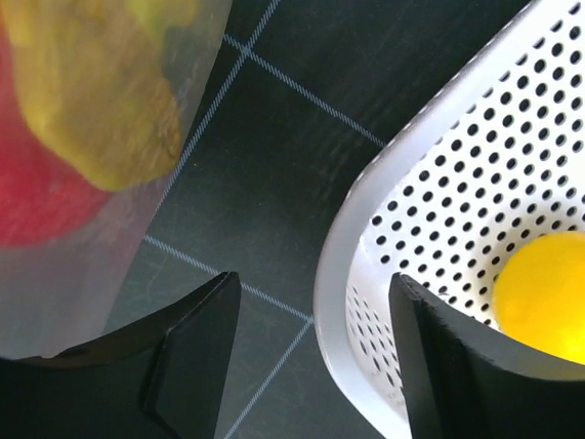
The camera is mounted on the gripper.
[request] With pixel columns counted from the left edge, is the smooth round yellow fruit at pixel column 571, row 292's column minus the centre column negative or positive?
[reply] Positive
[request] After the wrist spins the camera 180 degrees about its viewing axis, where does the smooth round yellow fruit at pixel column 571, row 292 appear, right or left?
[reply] Left
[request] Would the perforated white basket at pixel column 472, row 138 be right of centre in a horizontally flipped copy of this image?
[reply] No
